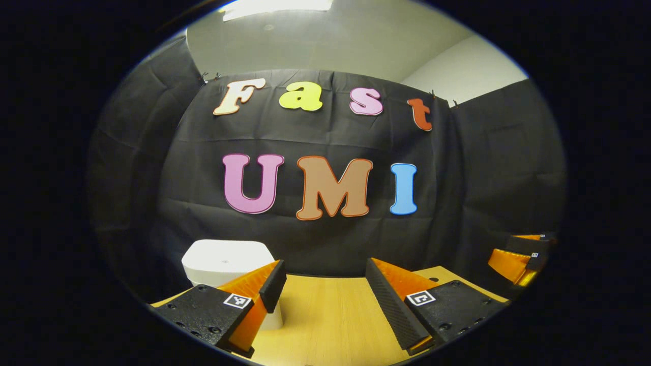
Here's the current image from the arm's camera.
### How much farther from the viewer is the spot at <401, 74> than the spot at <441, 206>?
The spot at <401, 74> is 673 millimetres farther back.

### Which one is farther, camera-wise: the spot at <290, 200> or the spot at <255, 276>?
Probably the spot at <290, 200>.

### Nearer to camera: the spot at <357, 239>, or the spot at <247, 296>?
The nearer one is the spot at <247, 296>.

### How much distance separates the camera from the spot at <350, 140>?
697 millimetres, roughly.

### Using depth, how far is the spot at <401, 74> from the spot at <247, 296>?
2251 millimetres or so.

